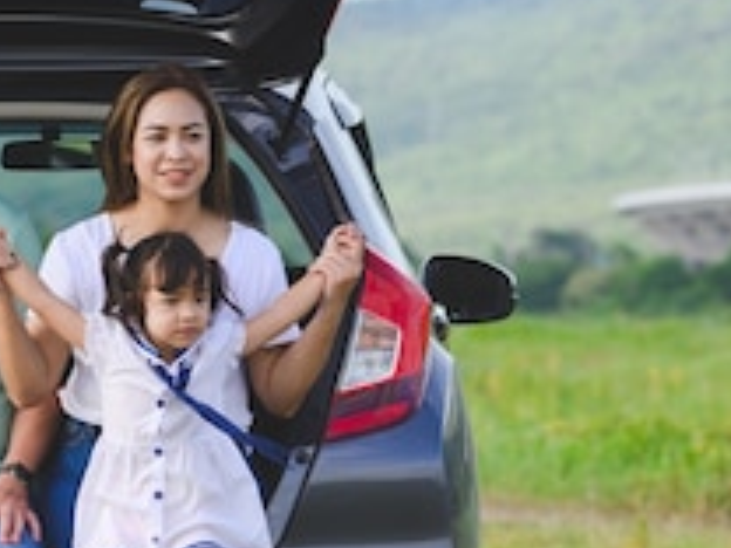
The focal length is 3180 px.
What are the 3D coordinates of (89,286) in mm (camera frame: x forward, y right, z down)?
(6086, -529, 24)

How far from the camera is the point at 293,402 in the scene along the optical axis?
611 cm

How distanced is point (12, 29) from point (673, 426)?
55.6ft

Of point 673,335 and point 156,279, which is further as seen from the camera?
point 673,335

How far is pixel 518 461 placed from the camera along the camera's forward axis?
2237cm

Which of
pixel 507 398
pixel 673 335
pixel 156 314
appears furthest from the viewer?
pixel 673 335

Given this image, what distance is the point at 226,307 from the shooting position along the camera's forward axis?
610 cm

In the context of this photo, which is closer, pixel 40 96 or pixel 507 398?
pixel 40 96

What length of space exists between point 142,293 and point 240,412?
305mm

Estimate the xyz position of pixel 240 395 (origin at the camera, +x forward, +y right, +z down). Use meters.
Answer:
(6.08, -0.24, 0.23)

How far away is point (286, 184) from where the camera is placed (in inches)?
251

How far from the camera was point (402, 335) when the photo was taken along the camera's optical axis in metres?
6.18

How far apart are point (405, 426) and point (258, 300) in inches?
14.8

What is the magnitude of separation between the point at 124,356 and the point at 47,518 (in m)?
0.36

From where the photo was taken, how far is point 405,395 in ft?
20.2

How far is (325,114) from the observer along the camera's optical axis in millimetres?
6656

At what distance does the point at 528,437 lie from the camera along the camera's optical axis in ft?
78.7

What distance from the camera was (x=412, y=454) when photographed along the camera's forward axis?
20.0 ft

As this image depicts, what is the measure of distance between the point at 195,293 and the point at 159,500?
0.40m

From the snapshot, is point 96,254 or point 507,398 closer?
point 96,254

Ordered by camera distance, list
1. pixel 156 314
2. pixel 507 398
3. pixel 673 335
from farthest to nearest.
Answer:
1. pixel 673 335
2. pixel 507 398
3. pixel 156 314

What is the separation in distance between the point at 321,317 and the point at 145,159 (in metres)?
0.46

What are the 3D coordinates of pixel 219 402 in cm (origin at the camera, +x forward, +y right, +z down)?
(601, -28, 24)
